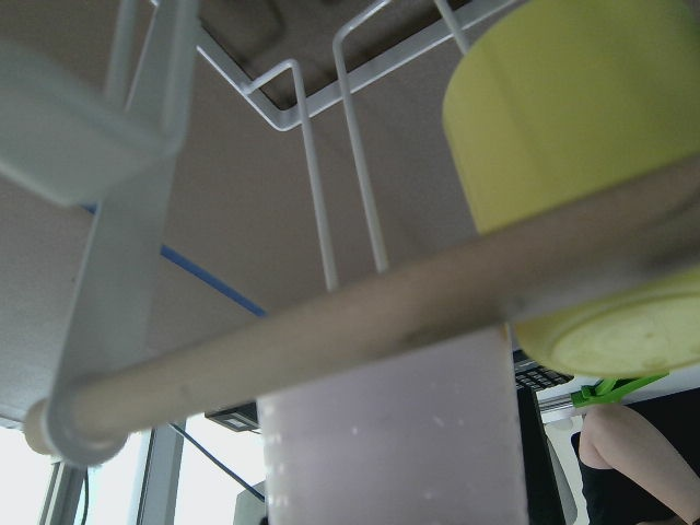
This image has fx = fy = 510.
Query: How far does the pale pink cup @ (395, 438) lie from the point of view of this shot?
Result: approximately 91 millimeters
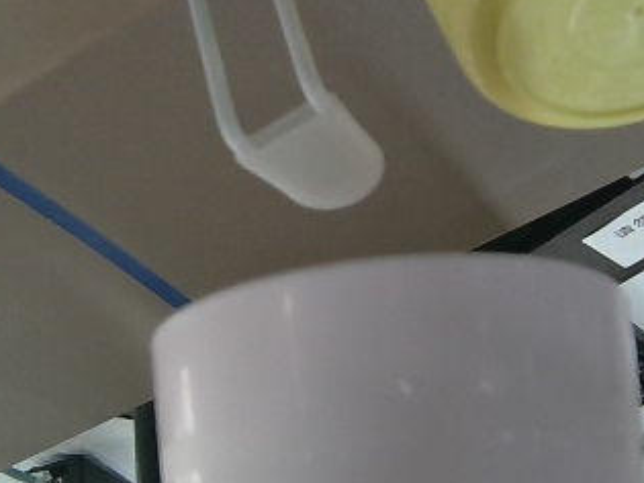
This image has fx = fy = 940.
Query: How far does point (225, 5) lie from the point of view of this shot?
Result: approximately 328 millimeters
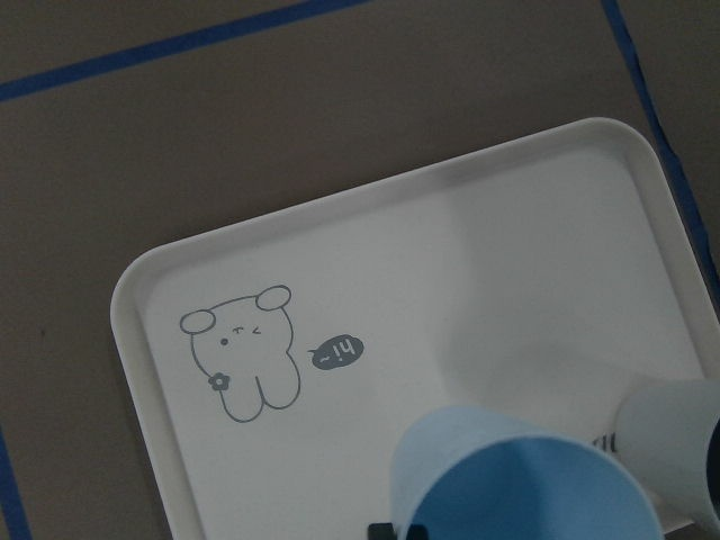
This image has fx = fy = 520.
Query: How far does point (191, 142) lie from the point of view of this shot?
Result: approximately 289 millimeters
